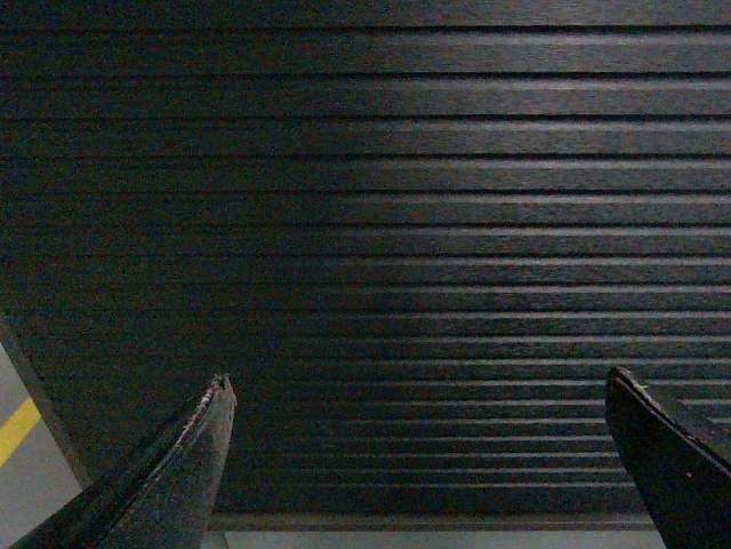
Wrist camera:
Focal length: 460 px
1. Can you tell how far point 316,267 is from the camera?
By my estimate, point 316,267 is 12.1 inches from the camera.
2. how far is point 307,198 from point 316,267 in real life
Point 316,267 and point 307,198 sit about 1.9 inches from each other.
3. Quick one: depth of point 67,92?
Along the camera's viewing axis, point 67,92 is 10.0 inches out.
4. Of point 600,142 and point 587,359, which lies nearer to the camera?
Of point 600,142 and point 587,359, the lower depth value goes to point 600,142.
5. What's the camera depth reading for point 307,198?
Looking through the camera, point 307,198 is about 11.2 inches away.
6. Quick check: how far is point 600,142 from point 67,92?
Between point 600,142 and point 67,92, the distance is 12.0 inches.
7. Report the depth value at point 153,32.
Point 153,32 lies at roughly 9.5 inches from the camera.
